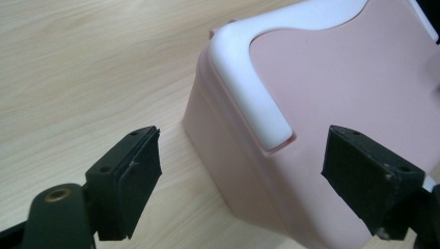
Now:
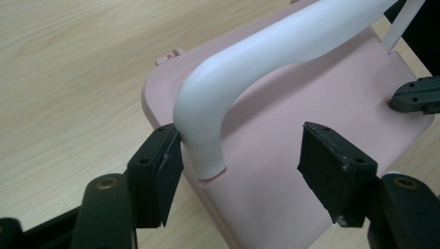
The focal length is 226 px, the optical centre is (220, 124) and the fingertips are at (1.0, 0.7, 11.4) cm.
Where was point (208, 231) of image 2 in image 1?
[232, 228]
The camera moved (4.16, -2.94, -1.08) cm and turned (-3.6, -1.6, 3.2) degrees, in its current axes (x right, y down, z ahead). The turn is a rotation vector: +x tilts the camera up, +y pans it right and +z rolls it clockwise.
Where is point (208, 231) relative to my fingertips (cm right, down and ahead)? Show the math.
Same point in image 1: (232, 228)
Lens distortion: small
Corrected for the turn = (232, 228) rotated by (3.6, 1.6, -3.2) degrees = (243, 210)
Parallax in x = 243 − 208 = 35 px
Pixels from centre = 243 − 220 = 23 px
Depth = (focal length × move right − pixels from centre × move ahead) / parallax = (226 × 4.16 − 23 × (-1.08)) / 35 = (940.16 − (-24.84)) / 35 = 965 / 35 = 27.6 cm
Right of the camera = (x − centre x) × depth / focal length = (208 − 220) × 27.6 / 226 = -1.5 cm
Down from the camera = (y − centre y) × depth / focal length = (231 − 124) × 27.6 / 226 = 13.1 cm
Offset = (right, down, depth) − fingertips = (-1.5, 13.1, 27.6) − (1.0, 0.7, 11.4) = (-2.5, 12.4, 16.2) cm
Would closing now pinch that exact spot? no
